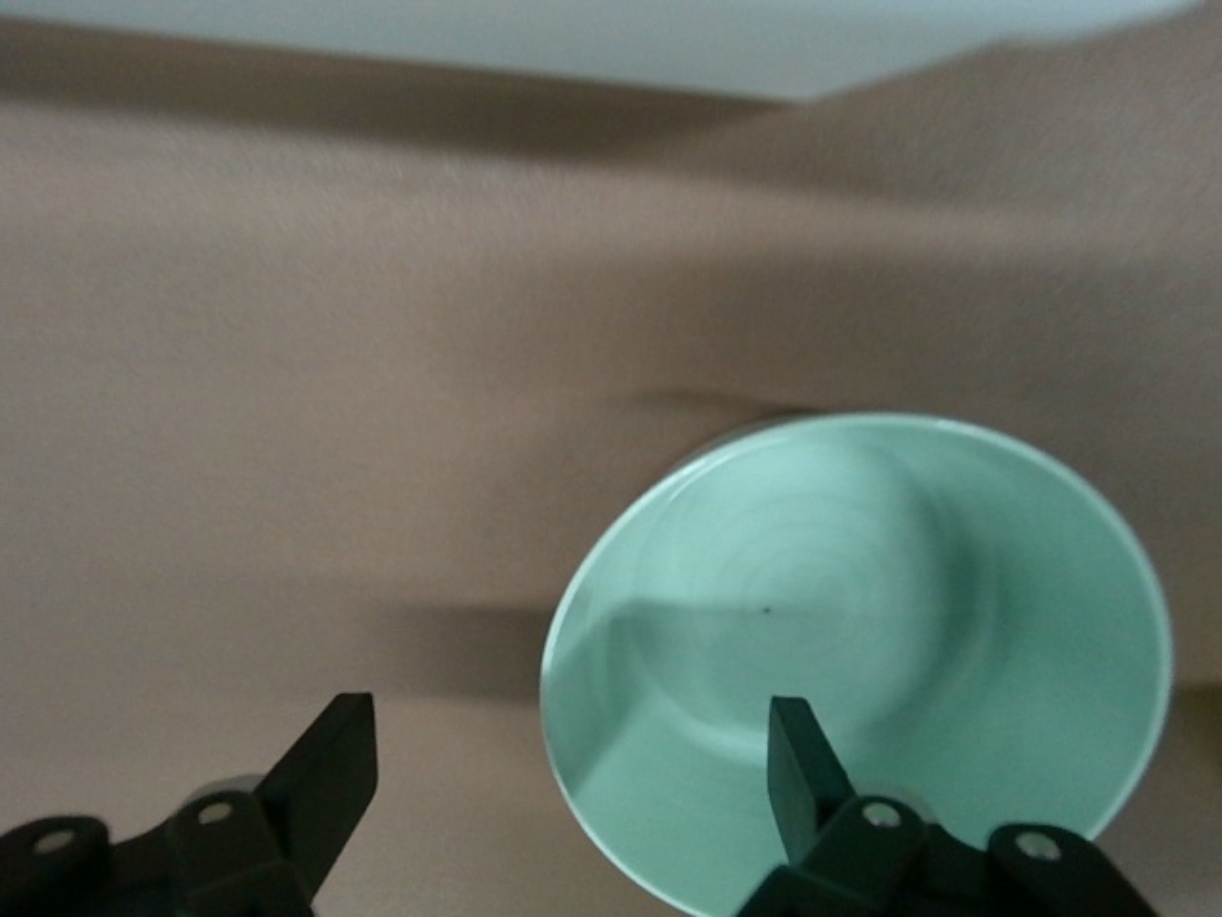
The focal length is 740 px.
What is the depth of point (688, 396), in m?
0.17
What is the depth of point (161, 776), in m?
0.21
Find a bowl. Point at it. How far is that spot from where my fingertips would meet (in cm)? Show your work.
Where the fingertips would meet: pixel (570, 746), depth ≈ 16.4 cm
Bowl: pixel (860, 612), depth ≈ 18.3 cm
Ahead = object depth − fingertip depth = 18.3 − 16.4 = 1.9 cm
Right of the fingertips ≈ 7.1 cm
Down from the fingertips ≈ -2.6 cm
Total distance = √(ahead² + right² + down²) = √(1.9² + 7.1² + (-2.6)²) = 7.8 cm
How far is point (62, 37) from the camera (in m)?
0.15
